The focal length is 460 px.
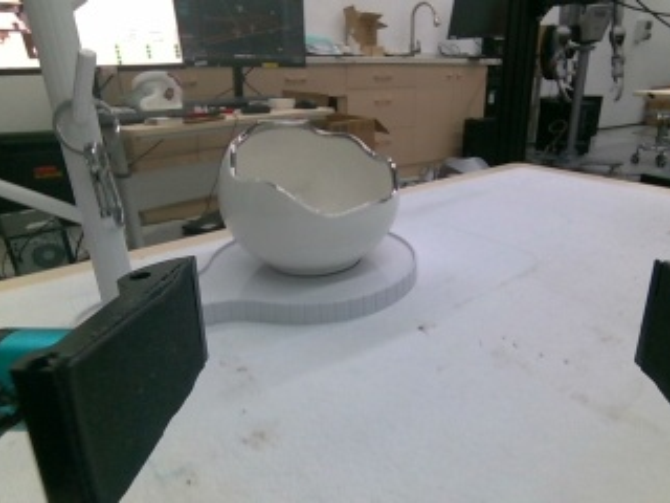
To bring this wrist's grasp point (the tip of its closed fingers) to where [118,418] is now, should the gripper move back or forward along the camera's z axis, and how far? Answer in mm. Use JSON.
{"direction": "back", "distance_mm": 48}

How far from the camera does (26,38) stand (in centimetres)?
139.7

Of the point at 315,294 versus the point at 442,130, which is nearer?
the point at 315,294

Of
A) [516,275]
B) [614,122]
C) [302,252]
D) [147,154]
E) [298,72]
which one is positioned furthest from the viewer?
[614,122]

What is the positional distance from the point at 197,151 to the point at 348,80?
3.691ft

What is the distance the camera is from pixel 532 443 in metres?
0.200

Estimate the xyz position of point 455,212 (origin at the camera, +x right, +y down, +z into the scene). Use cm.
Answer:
(14.0, -4.5, 51.5)

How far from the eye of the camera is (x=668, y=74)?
4174 millimetres

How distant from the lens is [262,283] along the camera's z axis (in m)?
0.332

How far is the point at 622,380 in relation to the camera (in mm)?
234

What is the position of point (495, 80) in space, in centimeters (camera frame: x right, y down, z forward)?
(126.8, -135.1, 348.7)

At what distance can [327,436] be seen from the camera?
210 mm

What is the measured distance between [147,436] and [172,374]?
0.012 metres

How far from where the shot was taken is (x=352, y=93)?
285.5cm

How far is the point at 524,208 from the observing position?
52.8cm

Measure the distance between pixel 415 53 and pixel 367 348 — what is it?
133.19 inches

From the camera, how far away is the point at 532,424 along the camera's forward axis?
21.0 cm

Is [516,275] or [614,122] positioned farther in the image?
[614,122]

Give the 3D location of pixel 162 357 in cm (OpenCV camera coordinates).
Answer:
(-2.8, 1.8, 7.8)

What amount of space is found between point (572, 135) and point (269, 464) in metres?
4.063

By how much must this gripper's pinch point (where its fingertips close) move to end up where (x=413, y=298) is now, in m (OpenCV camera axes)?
(0.038, 0.027, 0.218)

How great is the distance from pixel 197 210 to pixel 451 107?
2033 millimetres

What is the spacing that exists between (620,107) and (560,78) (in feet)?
3.821

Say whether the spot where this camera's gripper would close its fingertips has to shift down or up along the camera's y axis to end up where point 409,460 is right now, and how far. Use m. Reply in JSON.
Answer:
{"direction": "down", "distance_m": 0.083}

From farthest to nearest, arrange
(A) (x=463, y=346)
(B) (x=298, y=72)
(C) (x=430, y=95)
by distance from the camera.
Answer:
(C) (x=430, y=95) → (B) (x=298, y=72) → (A) (x=463, y=346)

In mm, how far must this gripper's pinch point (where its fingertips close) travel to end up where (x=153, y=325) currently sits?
61

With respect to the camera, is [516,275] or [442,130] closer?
[516,275]
